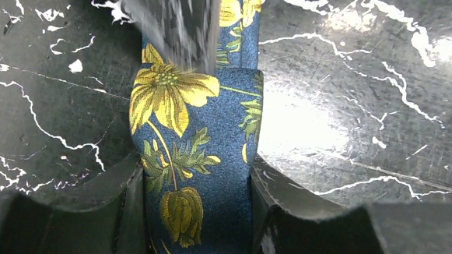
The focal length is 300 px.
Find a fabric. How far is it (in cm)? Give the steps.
Position in the image: (195, 122)
Endpoints: (134, 88), (262, 93)
Span in pixels = √((262 - 134)² + (93 - 88)²) = 128 px
Real span ≈ 4.8 cm
Distance from the camera = focal length × real span / span in pixels = 300 × 4.8 / 128 = 11.2 cm
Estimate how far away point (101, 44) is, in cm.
15.6
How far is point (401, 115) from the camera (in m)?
0.167
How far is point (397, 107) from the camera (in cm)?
16.7
